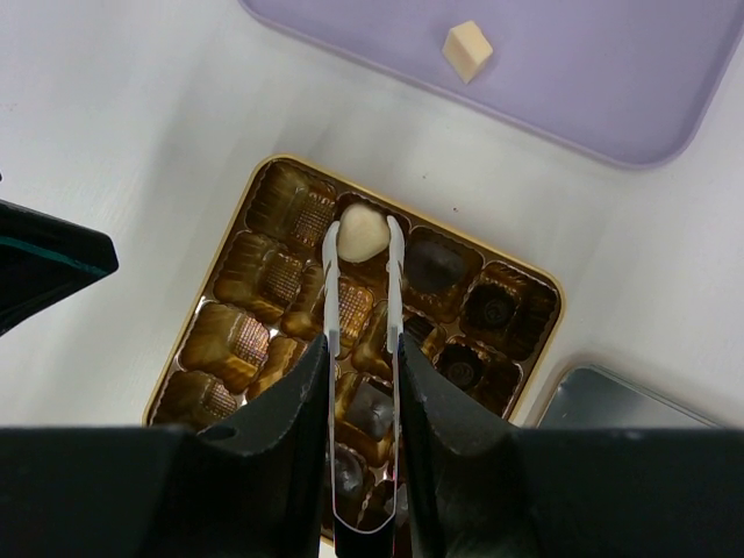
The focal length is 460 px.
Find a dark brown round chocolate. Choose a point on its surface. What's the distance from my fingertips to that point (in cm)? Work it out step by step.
Where the fingertips would meet: at (364, 343), depth ≈ 14.9 cm
Dark brown round chocolate: at (435, 267), depth ≈ 24.7 cm
Forward = object depth - fingertip depth = 24.7 - 14.9 = 9.8 cm
Right of the fingertips ≈ 3.7 cm
Down from the fingertips ≈ -2.7 cm
Distance = √(forward² + right² + down²) = √(9.8² + 3.7² + (-2.7)²) = 10.8 cm
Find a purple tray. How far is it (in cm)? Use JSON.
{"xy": [613, 78], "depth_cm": 28.0}
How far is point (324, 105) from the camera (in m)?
0.298
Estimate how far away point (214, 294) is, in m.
0.254
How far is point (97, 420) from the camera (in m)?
0.315
